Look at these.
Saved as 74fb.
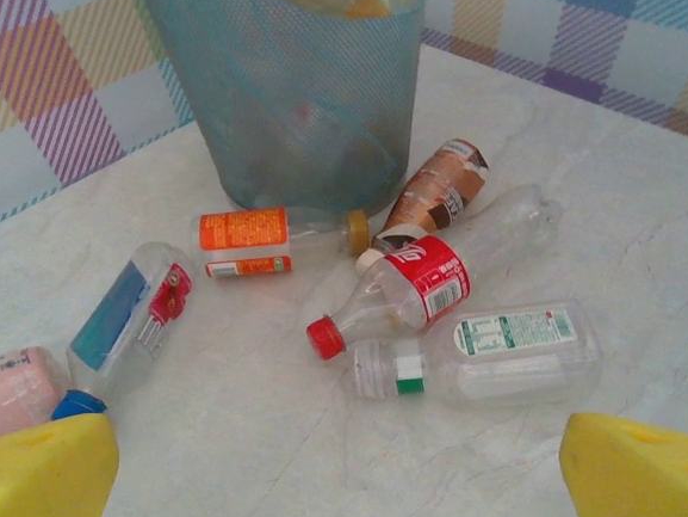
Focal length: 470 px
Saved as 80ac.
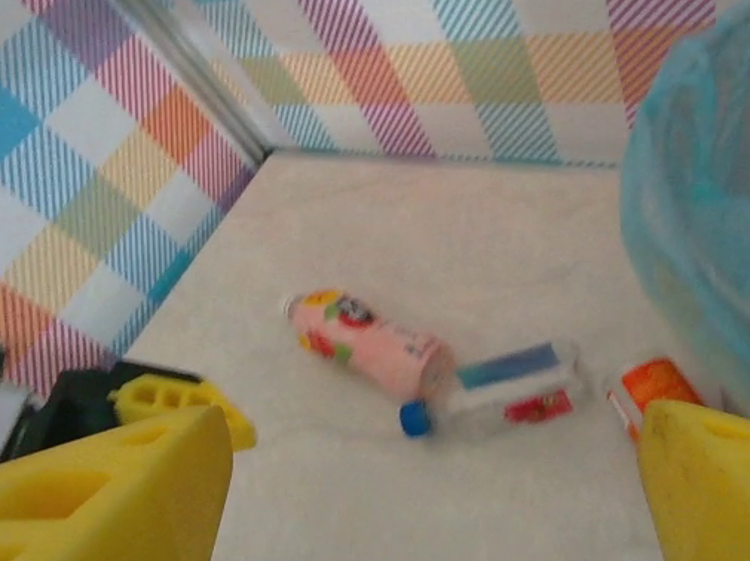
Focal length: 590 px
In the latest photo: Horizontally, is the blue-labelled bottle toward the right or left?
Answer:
right
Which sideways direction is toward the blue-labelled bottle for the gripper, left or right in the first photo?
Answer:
left
